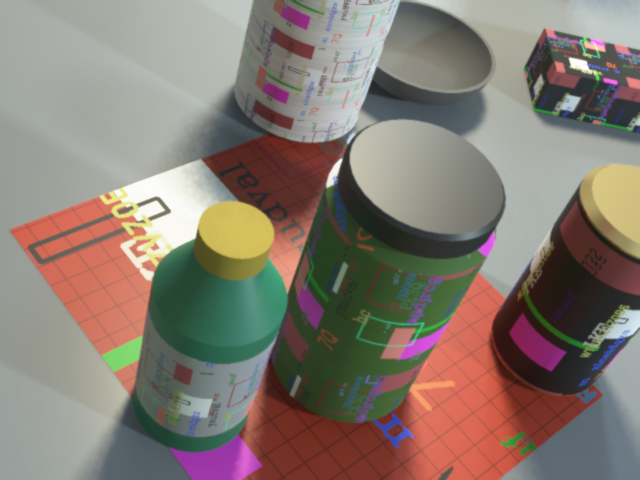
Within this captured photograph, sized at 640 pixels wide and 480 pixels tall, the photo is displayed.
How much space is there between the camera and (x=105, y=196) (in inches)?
20.22

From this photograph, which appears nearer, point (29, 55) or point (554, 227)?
point (554, 227)

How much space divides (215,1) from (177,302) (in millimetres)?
373

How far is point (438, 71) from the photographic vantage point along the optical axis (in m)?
0.672

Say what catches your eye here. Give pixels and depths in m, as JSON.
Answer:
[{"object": "bowl", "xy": [433, 56], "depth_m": 0.681}, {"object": "bottle", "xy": [209, 330], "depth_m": 0.355}]

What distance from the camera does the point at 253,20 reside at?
0.545 m

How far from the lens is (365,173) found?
1.191 feet

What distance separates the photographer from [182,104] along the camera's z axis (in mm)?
583

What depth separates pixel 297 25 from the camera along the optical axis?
0.516 m

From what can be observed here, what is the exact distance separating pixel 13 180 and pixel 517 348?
0.971ft

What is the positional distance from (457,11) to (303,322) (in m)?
0.418

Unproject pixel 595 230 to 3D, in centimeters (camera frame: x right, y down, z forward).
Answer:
(12.9, -0.4, 41.7)

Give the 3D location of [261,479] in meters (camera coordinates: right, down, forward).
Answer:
(-0.028, 0.113, 0.420)

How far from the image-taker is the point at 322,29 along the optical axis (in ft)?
1.686

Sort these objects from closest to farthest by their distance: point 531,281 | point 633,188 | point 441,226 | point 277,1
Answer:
1. point 441,226
2. point 633,188
3. point 531,281
4. point 277,1

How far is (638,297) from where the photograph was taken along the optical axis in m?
0.428

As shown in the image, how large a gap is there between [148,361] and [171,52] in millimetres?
292

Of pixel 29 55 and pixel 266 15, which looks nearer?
pixel 266 15
